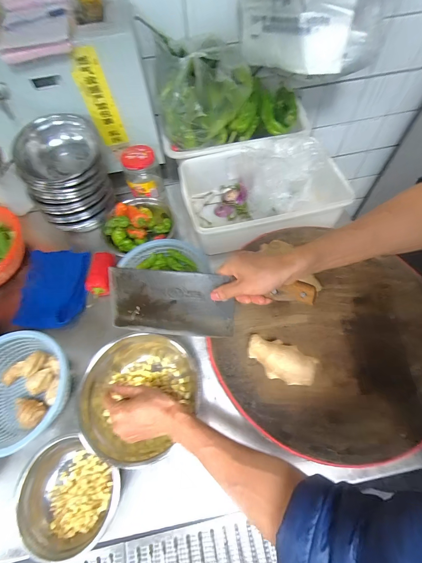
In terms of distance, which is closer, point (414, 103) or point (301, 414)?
point (301, 414)

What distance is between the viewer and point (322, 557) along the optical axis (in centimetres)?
20.0

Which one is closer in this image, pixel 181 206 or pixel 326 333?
pixel 326 333

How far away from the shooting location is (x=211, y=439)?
0.324 meters

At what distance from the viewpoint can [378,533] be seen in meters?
0.186

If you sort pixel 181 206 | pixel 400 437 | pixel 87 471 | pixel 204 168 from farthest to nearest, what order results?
pixel 181 206, pixel 204 168, pixel 87 471, pixel 400 437

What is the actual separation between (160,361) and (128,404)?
0.164 meters

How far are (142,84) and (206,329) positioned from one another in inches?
22.18

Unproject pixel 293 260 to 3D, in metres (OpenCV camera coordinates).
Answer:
(0.102, -0.026, 0.327)

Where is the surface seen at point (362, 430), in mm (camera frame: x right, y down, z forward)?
(231, 227, 403)

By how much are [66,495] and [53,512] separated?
38mm

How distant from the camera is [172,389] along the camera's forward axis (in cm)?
50.4

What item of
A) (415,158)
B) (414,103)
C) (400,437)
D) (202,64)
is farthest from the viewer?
(415,158)

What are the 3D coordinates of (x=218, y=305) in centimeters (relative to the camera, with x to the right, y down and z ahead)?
(1.2, 3.6, 39.3)

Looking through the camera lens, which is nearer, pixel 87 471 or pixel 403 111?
pixel 87 471

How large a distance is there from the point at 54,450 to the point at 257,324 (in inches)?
16.15

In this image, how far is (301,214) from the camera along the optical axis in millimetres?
558

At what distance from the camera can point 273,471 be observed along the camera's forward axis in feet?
0.901

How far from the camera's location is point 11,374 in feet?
1.712

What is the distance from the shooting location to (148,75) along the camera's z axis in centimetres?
73.8

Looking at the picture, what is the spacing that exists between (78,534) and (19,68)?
0.831 meters

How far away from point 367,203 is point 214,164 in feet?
3.482

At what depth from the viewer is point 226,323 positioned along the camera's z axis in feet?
1.314
